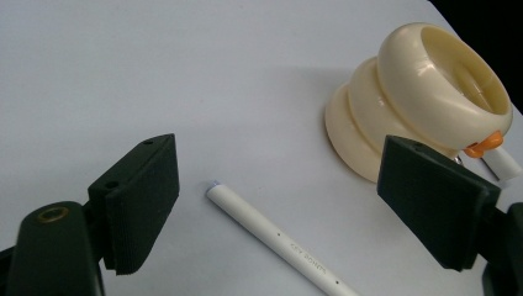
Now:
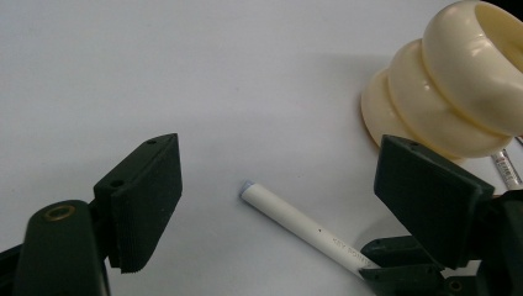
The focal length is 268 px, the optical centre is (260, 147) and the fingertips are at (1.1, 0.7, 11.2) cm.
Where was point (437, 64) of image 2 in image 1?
[389, 82]
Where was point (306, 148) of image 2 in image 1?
[271, 157]
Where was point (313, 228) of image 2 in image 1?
[273, 232]
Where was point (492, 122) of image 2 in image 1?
[439, 137]
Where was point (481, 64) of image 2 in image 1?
[425, 83]
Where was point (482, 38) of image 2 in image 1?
[426, 59]
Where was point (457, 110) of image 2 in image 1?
[408, 125]
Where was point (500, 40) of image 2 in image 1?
[448, 59]
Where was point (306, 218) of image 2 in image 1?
[266, 221]
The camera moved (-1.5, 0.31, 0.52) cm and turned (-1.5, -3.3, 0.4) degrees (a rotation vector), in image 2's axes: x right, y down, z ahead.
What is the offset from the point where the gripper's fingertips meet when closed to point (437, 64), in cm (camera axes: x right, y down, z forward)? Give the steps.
Match in image 1: (389, 82)
Lens distortion: small
Corrected for the turn = (389, 82) rotated by (1.5, 3.3, -0.4) degrees = (409, 71)
Shift in x = 409 - 437 = -28 px
Pixels from centre = 409 - 260 = 149 px
Depth = (focal length × move right - pixels from centre × move ahead) / shift = (268 × (-1.5) - 149 × 0.52) / (-28) = (-402 - 77.48) / (-28) = -479.48 / (-28) = 17.1 cm
Right of the camera = (x - centre x) × depth / focal length = (437 - 260) × 17.1 / 268 = 11.3 cm
Down from the camera = (y - centre y) × depth / focal length = (64 - 147) × 17.1 / 268 = -5.3 cm
From the fingertips = (right, down, depth) - fingertips = (11.3, -5.3, 17.1) - (1.1, 0.7, 11.2) = (10.2, -6.0, 5.9) cm
Would closing now pinch that exact spot? no
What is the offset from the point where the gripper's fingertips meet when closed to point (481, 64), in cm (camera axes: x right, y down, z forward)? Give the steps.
Match in image 1: (425, 83)
Lens distortion: small
Corrected for the turn = (425, 83) rotated by (1.5, 3.3, -0.4) degrees = (448, 72)
Shift in x = 448 - 481 = -33 px
Pixels from centre = 448 - 260 = 188 px
Depth = (focal length × move right - pixels from centre × move ahead) / shift = (268 × (-1.5) - 188 × 0.52) / (-33) = (-402 - 97.76) / (-33) = -499.76 / (-33) = 15.1 cm
Right of the camera ≈ 12.6 cm
Down from the camera ≈ -4.8 cm
From the fingertips = (right, down, depth) - fingertips = (12.6, -4.8, 15.1) - (1.1, 0.7, 11.2) = (11.5, -5.5, 3.9) cm
Would closing now pinch that exact spot? no
